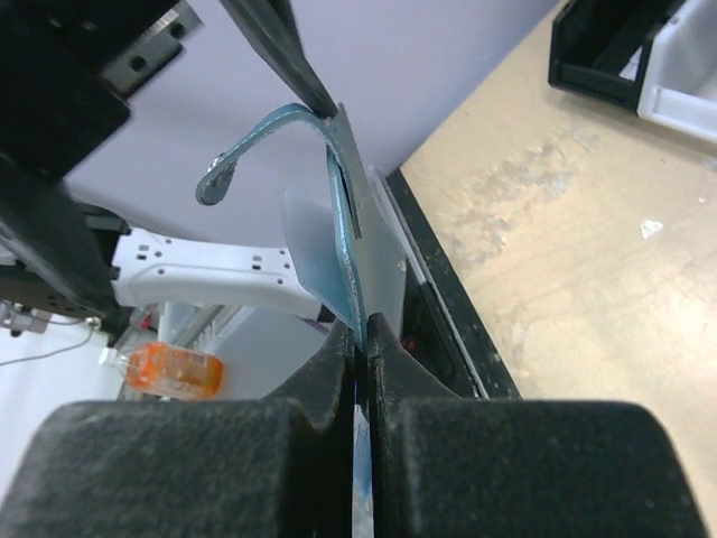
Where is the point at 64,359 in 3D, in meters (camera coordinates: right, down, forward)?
(-1.796, 0.502, 2.588)

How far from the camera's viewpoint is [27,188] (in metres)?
0.14

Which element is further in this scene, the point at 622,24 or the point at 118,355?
the point at 118,355

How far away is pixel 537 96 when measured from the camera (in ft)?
1.75

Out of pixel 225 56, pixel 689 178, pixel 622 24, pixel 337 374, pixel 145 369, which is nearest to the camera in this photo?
pixel 337 374

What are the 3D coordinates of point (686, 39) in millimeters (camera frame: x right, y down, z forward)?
(263, -193, 357)

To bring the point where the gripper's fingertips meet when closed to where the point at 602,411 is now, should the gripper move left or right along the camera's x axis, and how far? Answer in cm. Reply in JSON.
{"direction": "right", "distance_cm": 1.9}

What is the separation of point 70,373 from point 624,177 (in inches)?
118.41

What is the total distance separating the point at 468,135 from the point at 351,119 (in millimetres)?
172

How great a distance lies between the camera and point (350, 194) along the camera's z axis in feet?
0.45

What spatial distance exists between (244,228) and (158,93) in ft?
0.84

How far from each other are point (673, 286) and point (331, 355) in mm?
362

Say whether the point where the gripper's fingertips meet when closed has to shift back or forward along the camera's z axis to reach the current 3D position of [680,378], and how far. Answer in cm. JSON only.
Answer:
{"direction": "forward", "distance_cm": 18.0}

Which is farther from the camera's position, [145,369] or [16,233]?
[145,369]

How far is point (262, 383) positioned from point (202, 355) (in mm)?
158

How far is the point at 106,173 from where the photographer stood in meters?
0.61

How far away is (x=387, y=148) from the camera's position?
2.274 ft

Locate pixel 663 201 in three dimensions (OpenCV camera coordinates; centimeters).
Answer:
(26.3, -6.5, 38.4)

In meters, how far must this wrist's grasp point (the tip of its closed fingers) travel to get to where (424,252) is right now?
0.44

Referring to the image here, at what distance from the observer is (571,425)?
0.03 metres

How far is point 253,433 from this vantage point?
3.3 centimetres

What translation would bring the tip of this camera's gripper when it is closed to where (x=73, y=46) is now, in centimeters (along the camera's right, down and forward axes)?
(-10.2, -9.6, 0.4)

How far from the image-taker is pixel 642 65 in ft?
1.23

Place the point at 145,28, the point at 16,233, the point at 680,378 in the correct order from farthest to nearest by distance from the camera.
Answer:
the point at 680,378, the point at 145,28, the point at 16,233

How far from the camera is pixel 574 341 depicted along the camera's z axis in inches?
15.68

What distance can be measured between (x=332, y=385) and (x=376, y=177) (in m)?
0.65
